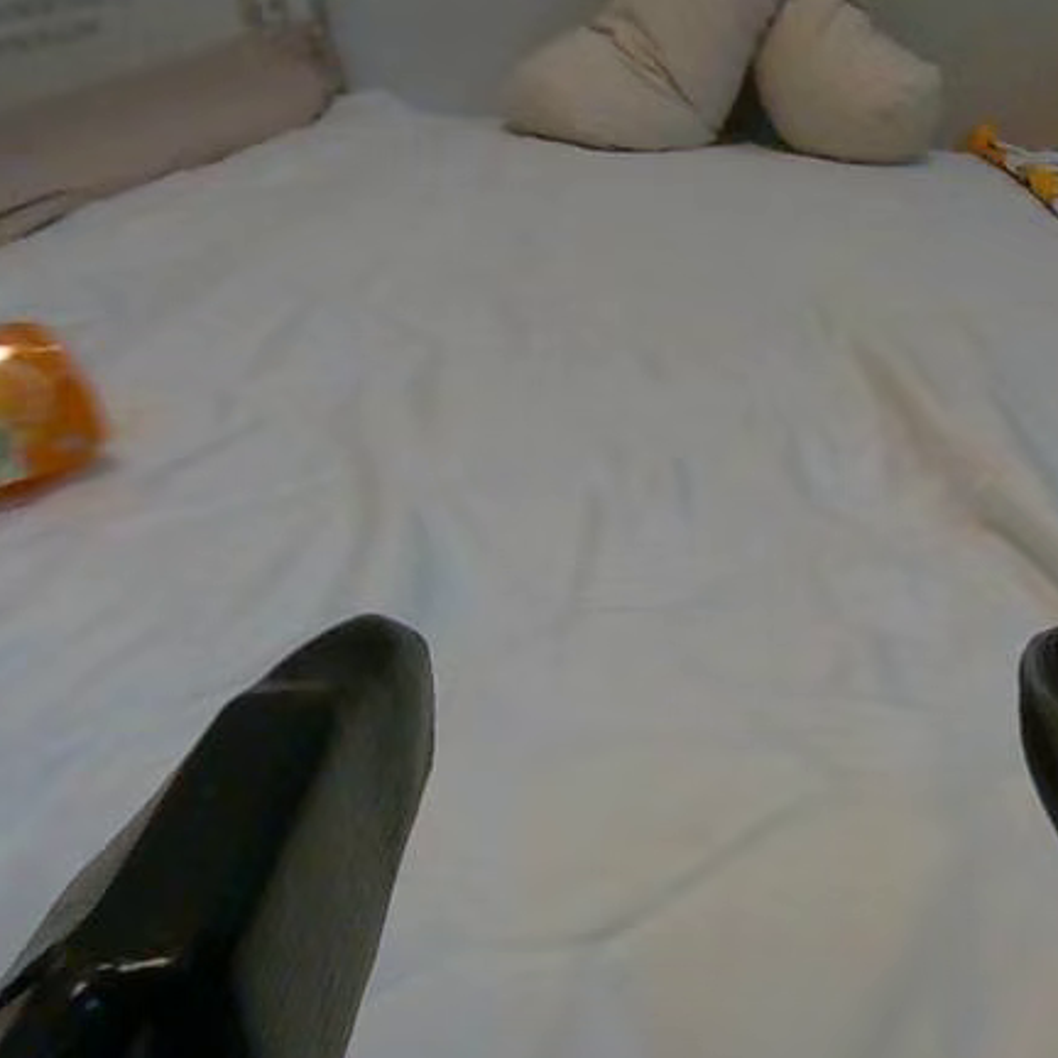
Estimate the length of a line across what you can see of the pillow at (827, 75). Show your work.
Actual size ≈ 18.9 cm
Opposite edges: (757, 75), (939, 75)
Size in the image = 939 − 757 = 182 px
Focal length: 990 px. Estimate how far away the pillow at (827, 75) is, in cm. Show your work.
Distance = focal length × actual size / size in the image = 990 × 18.9 / 182 = 102.8 cm
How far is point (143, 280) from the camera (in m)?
0.588
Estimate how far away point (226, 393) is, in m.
0.463
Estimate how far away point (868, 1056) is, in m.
0.224
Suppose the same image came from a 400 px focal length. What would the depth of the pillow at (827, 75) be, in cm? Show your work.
Distance = focal length × actual size / size in the image = 400 × 18.9 / 182 = 41.5 cm
